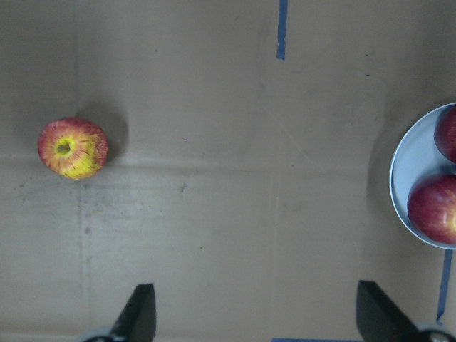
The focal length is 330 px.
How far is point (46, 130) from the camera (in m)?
0.35
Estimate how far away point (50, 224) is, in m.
0.43
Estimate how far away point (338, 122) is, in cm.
41.3
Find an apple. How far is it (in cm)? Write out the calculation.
Pixel: (72, 142)
Endpoints: (72, 117), (72, 179)
Span in the image = 179 - 117 = 62 px
Physical span: about 6.7 cm
Depth = focal length * physical span / span in the image = 330 * 6.7 / 62 = 35.7 cm
